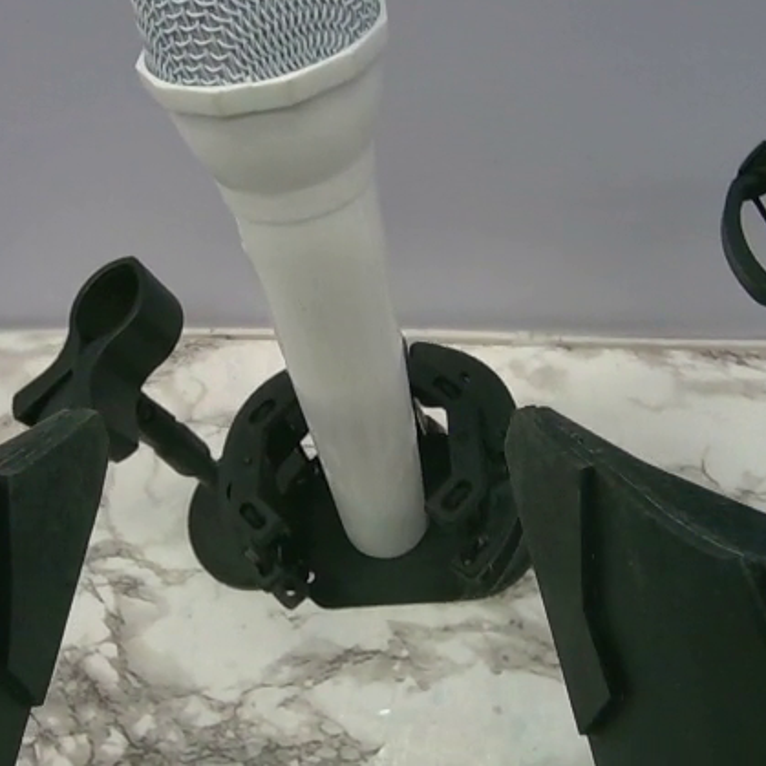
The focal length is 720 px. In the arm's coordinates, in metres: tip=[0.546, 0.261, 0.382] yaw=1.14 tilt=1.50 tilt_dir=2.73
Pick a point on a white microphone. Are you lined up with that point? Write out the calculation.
White microphone: pixel (258, 8)
Going straight down, the gripper lands at: (429, 596)
Gap right in the picture: about 0.014 m, after correcting for the viewing angle (in raw pixels, the point is left of the landing spot)
Gap up in the picture: about 0.045 m
Picture right, in the arm's axes = (cos(yaw), sin(yaw)) = (cos(1.14), sin(1.14)) = (0.418, 0.909)
Picture up, in the arm's axes = (-sin(yaw), cos(yaw)) = (-0.909, 0.418)
Move = gap right * picture right + gap up * picture up = 0.014 * (0.418, 0.909) + 0.045 * (-0.909, 0.418) = (-0.035, 0.032) m
Target = tip + move = (0.546, 0.261) + (-0.035, 0.032) = (0.511, 0.293) m
Length of the move = sqrt((-0.035)^2 + 0.032^2) = 0.047 m
Lined up (within 0.02 m)? 0.047 >= 0.02, so no
